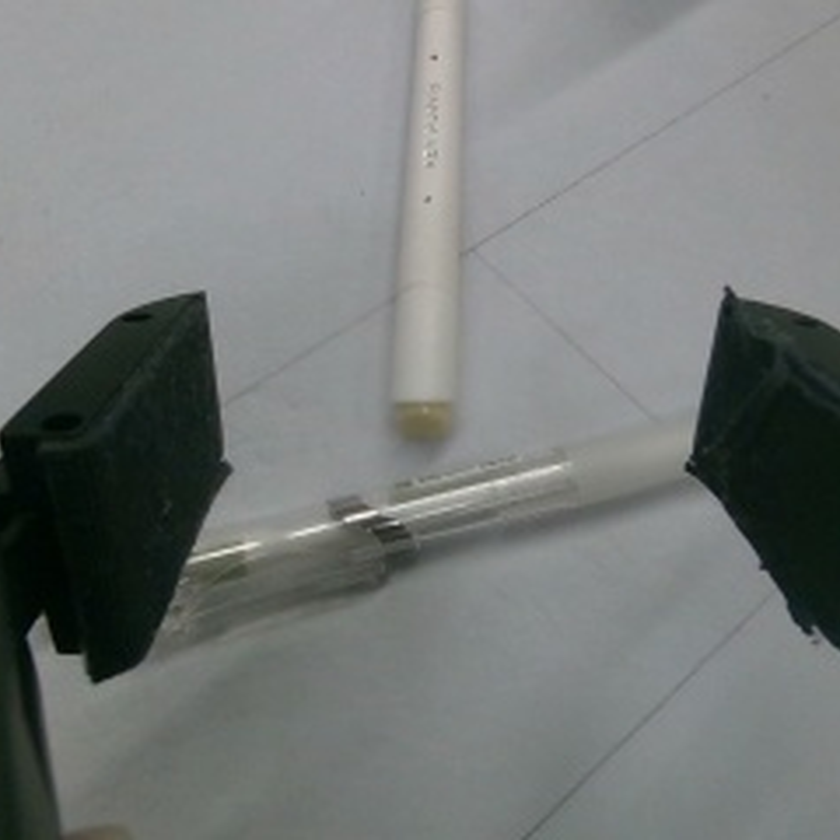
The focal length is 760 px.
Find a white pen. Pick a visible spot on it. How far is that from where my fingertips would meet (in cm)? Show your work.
Where the fingertips would meet: pixel (442, 387), depth ≈ 10.8 cm
White pen: pixel (428, 211), depth ≈ 17.2 cm
Forward = object depth − fingertip depth = 17.2 − 10.8 = 6.4 cm
Right of the fingertips ≈ 0.0 cm
Down from the fingertips ≈ -4.3 cm
Total distance = √(forward² + right² + down²) = √(6.4² + 0.0² + (-4.3)²) = 7.7 cm
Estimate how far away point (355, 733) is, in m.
0.123
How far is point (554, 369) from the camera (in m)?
0.157
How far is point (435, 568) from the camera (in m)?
0.136
